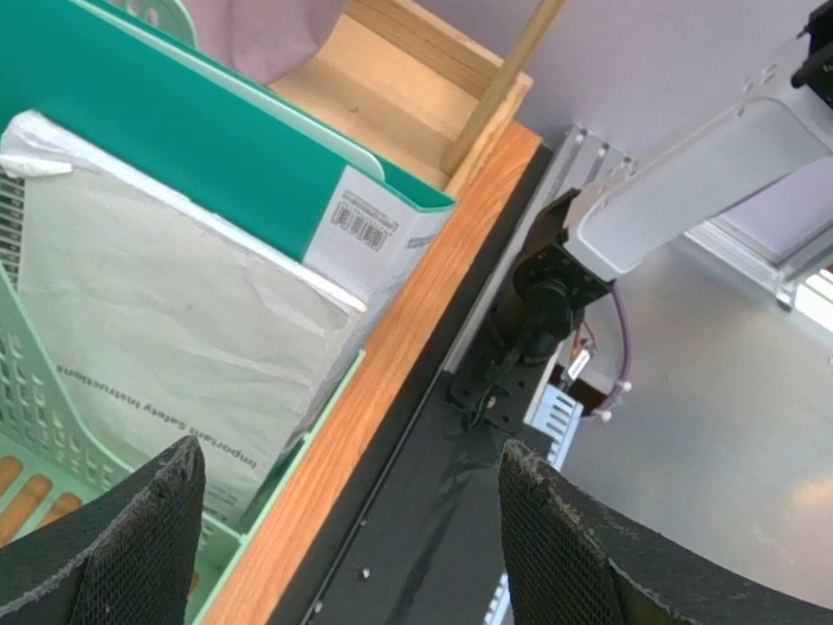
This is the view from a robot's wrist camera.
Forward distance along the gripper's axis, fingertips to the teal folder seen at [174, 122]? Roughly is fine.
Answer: 21cm.
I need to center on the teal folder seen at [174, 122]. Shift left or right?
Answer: Left.
